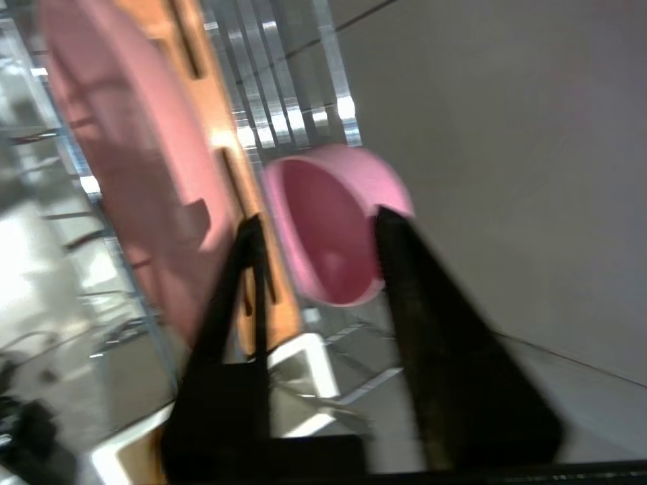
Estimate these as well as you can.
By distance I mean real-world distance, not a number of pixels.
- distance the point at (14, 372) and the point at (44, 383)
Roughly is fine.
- 5 centimeters
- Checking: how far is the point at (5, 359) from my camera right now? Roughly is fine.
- 73 centimeters
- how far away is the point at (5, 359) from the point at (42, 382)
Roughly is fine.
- 8 centimeters
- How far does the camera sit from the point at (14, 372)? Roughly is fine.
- 74 centimeters
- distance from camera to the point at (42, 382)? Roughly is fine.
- 76 centimeters
